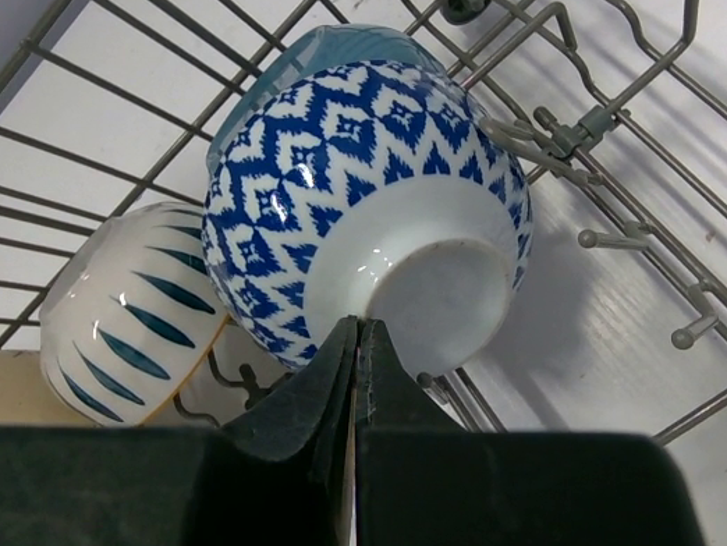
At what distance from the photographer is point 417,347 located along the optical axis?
6.58 inches

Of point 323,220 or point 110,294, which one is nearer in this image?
point 323,220

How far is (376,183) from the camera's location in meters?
0.15

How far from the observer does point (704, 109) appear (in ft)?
0.77

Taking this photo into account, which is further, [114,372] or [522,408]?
[522,408]

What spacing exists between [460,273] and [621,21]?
185 mm

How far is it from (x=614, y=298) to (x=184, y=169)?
0.29m

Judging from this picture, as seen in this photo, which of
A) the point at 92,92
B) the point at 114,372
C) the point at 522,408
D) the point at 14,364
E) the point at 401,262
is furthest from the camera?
the point at 92,92

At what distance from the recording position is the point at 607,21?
0.26m

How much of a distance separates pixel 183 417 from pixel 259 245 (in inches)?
6.65

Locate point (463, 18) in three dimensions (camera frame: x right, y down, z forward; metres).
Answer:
(0.054, -0.139, 0.293)

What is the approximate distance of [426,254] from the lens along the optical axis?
0.498 ft

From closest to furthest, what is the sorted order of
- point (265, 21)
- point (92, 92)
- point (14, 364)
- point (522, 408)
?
point (522, 408), point (14, 364), point (265, 21), point (92, 92)

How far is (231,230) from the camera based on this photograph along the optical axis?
167 mm

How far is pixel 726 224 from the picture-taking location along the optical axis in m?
0.22

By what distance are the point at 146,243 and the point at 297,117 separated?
107 millimetres

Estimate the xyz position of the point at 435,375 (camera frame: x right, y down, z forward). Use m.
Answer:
(0.023, 0.032, 0.174)

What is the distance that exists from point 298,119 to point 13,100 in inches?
19.49

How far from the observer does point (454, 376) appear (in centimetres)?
26.3

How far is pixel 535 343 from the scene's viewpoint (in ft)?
0.82

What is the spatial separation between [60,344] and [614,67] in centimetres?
27.8

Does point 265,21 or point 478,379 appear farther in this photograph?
point 265,21

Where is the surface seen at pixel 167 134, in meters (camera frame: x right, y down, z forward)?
(-0.143, -0.102, 0.402)
